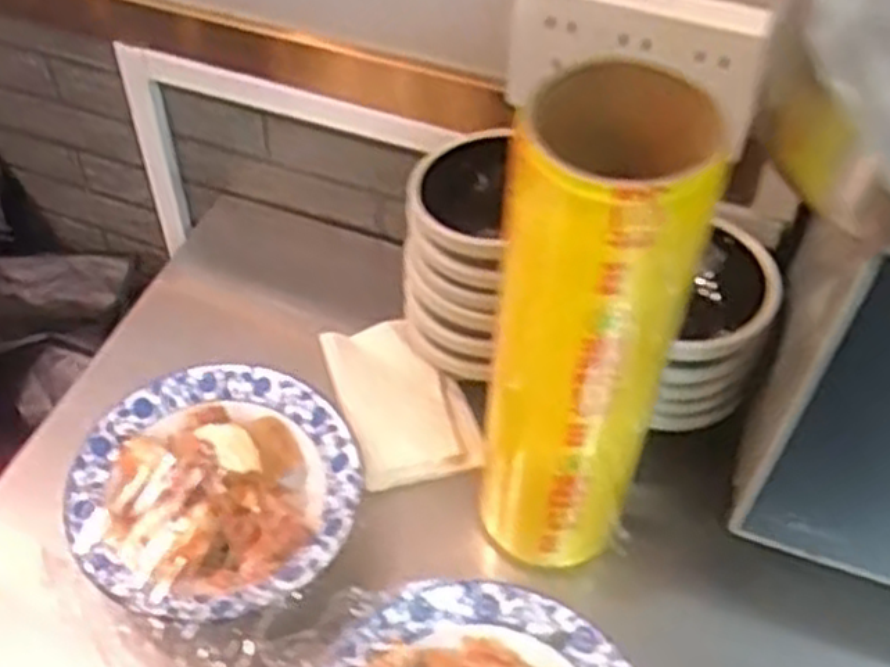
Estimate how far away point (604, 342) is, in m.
0.469
